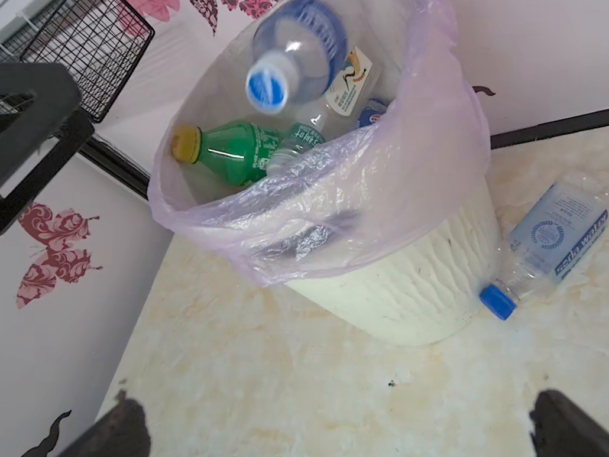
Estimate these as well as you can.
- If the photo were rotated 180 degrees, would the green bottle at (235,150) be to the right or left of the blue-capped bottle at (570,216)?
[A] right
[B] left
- A
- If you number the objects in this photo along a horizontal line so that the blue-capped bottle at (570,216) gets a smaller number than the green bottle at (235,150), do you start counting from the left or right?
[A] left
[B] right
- B
